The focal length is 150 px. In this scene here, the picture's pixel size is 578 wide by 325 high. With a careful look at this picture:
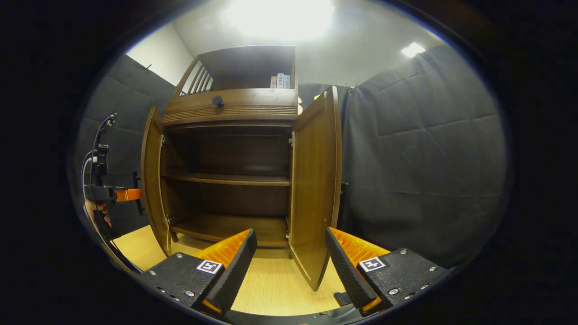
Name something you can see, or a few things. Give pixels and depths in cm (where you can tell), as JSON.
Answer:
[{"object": "shoe cabinet", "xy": [230, 109], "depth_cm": 42.2}, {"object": "light wood floor", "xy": [270, 289]}]

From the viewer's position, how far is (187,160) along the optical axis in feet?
1.89

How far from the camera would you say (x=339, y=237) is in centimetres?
12.0

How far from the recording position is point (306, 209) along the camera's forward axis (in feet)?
1.05

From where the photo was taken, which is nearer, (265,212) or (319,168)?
(319,168)

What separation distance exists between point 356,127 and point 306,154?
1042 millimetres

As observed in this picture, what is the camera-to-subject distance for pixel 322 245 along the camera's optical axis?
219mm

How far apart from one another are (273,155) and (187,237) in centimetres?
63.9

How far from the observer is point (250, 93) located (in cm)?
44.5

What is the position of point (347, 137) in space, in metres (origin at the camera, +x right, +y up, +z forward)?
(0.538, 0.295, 1.247)

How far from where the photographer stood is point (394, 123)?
0.75 m

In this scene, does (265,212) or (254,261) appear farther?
(265,212)

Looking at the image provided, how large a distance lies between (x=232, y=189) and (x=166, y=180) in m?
0.39

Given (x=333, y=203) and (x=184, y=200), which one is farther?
(x=184, y=200)

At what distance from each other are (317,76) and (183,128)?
1.54 meters

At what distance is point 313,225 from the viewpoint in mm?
271

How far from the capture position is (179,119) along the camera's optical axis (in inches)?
14.87

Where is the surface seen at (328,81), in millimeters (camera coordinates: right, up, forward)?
(440, 1087, 1335)
